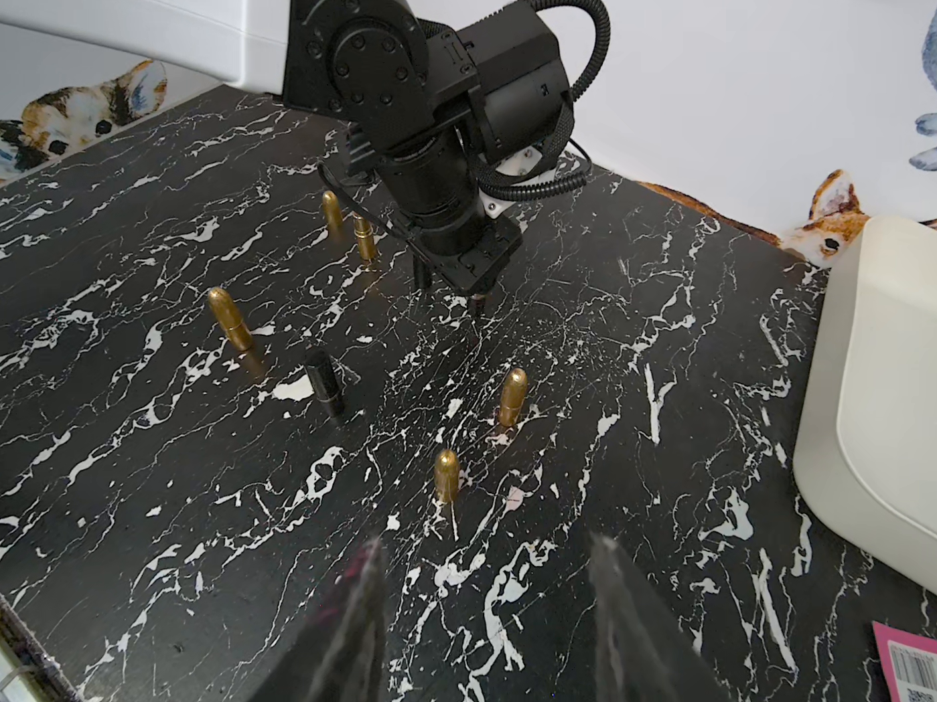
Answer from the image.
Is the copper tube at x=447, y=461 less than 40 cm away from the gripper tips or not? Yep
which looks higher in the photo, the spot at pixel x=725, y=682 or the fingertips The fingertips are higher in the photo.
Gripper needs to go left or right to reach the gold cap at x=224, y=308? It's left for the gold cap at x=224, y=308.
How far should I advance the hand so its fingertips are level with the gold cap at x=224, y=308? Still 0.282 m.
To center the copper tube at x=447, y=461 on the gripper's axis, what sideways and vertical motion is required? You'd move 0.034 m left and 0.140 m down.
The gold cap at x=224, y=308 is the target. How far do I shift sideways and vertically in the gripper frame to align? Go 0.234 m left and 0.084 m down.
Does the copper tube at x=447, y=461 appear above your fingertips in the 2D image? Yep.
